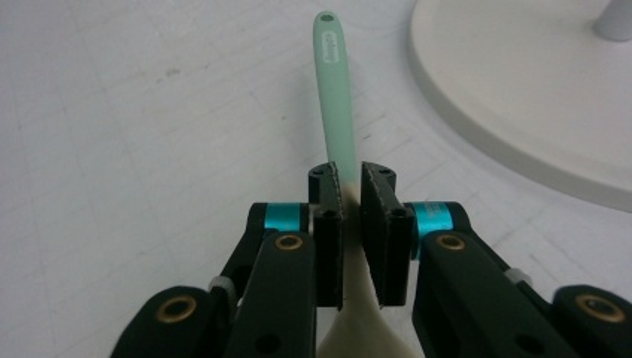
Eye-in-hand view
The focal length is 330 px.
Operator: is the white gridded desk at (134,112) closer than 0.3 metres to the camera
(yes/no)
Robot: yes
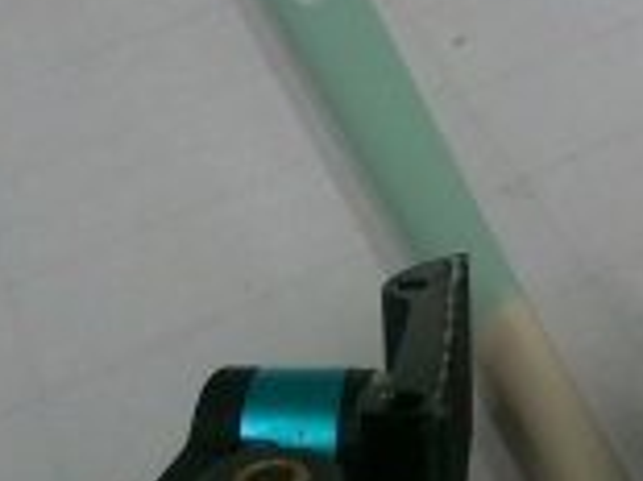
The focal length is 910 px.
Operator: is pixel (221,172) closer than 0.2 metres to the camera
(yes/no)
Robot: yes
